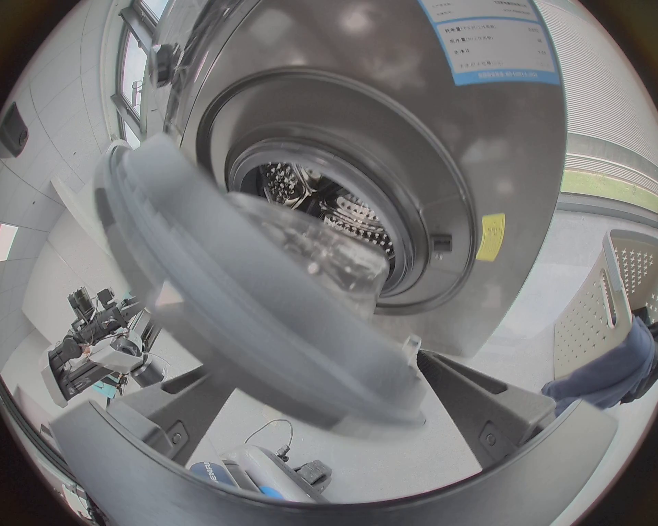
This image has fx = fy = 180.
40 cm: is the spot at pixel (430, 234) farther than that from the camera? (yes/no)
no

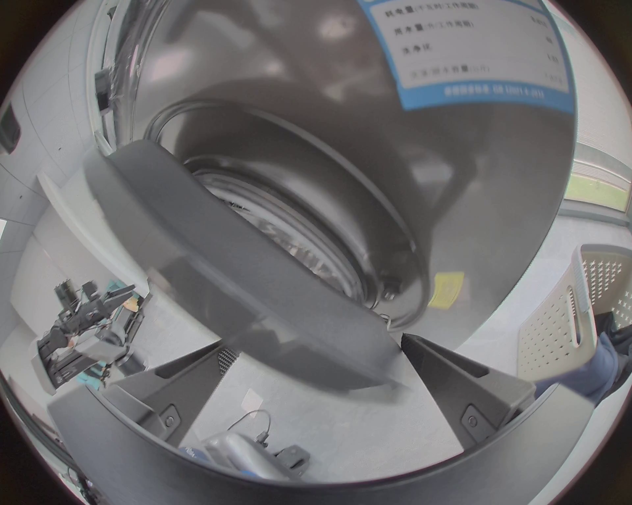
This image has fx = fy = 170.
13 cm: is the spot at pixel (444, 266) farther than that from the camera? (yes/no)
no

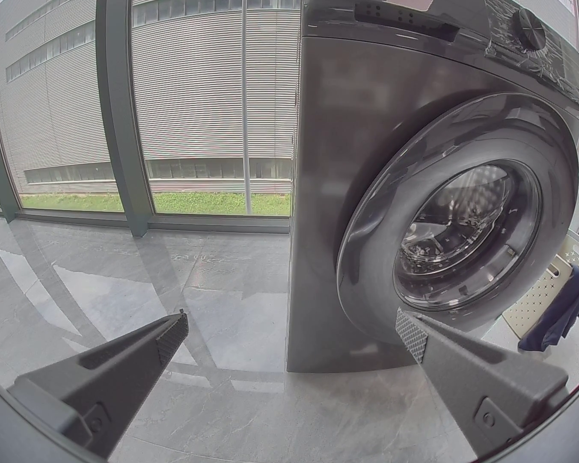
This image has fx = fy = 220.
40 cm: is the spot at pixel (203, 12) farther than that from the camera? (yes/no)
yes

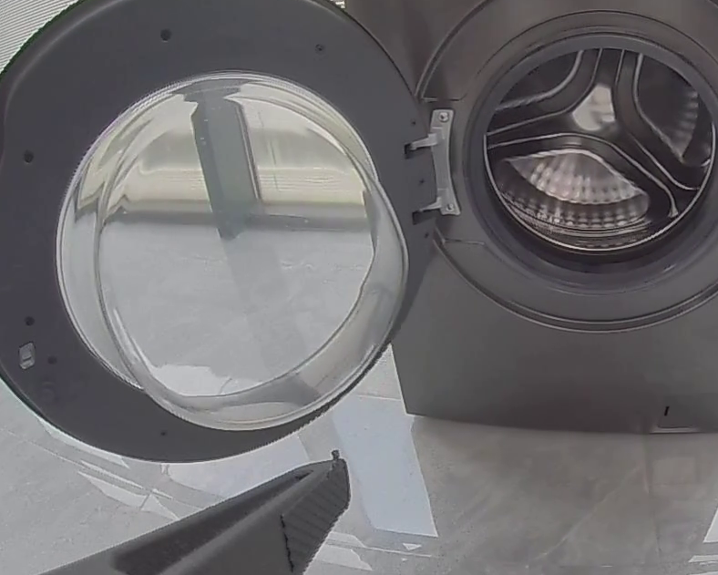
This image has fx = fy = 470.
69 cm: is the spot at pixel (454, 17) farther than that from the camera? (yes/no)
no

